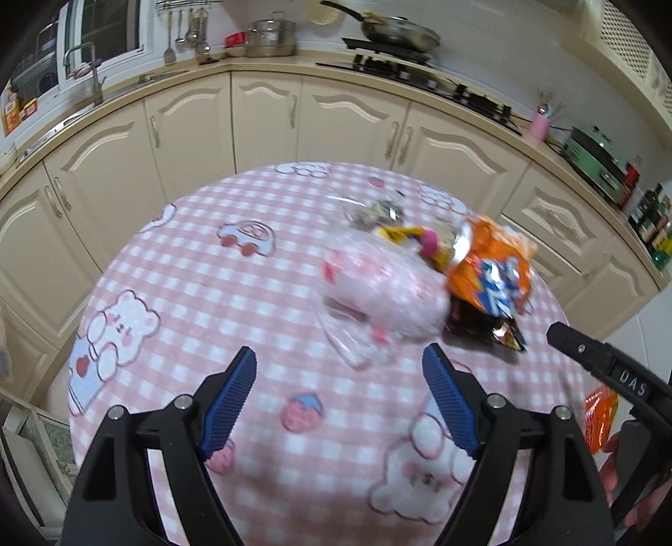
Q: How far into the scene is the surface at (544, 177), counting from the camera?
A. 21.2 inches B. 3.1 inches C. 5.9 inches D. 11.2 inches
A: A
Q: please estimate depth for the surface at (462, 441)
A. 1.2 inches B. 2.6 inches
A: B
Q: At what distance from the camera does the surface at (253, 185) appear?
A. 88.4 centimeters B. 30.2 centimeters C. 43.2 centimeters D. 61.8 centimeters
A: B
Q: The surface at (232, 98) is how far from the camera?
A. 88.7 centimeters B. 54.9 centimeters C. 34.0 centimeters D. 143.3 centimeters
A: A
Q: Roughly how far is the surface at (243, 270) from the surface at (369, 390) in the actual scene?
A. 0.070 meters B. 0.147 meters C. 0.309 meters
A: B
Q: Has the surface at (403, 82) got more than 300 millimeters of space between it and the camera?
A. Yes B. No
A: A
